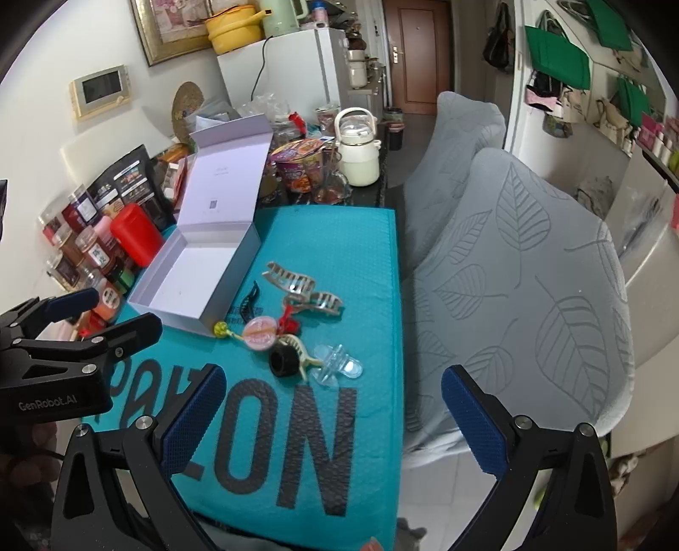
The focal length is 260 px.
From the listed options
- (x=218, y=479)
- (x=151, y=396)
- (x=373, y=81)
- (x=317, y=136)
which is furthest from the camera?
(x=373, y=81)

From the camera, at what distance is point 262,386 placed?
342 mm

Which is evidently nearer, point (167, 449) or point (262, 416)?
point (167, 449)

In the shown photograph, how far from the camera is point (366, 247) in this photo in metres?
0.462

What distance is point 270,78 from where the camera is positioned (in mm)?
807

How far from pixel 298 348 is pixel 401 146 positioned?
2.548m

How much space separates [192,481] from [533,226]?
1.950 ft

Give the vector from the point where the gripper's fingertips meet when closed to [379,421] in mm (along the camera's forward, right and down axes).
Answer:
(161, 55, 127)

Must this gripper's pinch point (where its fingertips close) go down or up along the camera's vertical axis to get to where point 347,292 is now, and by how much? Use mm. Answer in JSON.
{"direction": "up", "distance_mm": 31}

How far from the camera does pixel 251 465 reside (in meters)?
0.271

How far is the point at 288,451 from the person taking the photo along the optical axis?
28.2 centimetres

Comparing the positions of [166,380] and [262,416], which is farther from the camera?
[166,380]

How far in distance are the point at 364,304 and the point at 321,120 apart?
715mm

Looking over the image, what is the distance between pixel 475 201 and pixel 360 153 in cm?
28.4

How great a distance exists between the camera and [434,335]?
1.452ft

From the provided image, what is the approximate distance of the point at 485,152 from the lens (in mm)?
336

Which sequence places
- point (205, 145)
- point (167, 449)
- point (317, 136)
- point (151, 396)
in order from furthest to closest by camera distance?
point (317, 136) > point (205, 145) > point (151, 396) > point (167, 449)

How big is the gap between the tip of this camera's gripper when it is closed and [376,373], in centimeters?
22.2

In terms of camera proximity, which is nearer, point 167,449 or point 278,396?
point 167,449

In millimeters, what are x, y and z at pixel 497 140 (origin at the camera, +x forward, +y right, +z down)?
(410, 349, -318)

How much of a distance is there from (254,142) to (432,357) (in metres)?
0.576

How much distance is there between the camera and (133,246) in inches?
19.62

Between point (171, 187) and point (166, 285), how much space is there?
28.0cm

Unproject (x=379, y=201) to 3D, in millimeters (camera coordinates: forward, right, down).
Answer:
(576, 105, -203)

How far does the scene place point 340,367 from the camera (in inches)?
13.37

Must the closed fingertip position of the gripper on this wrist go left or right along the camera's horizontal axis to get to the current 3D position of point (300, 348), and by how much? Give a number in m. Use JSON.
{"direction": "left", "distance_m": 0.047}

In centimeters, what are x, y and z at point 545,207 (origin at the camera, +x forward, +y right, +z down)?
(26.1, 29.3, -11.4)
